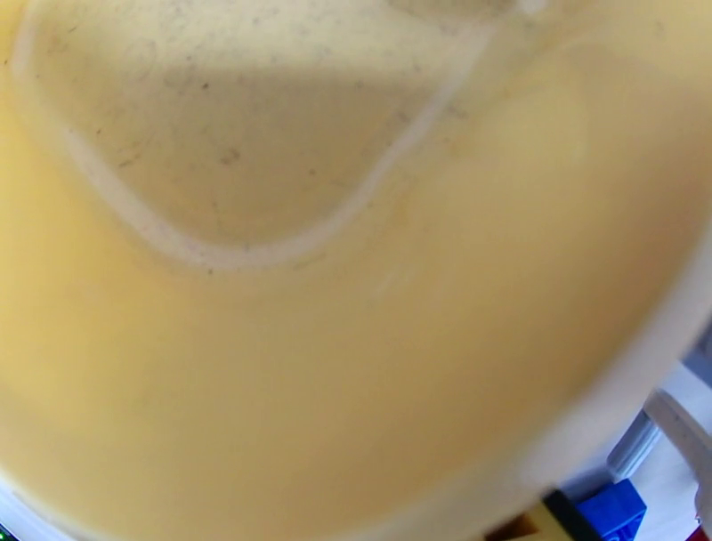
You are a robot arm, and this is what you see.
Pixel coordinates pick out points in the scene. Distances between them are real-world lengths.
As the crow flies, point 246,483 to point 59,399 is eight centimetres.
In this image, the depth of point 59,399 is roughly nine centimetres.
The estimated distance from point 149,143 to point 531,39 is nine centimetres.
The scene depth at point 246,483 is seven centimetres.
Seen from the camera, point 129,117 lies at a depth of seven centimetres.
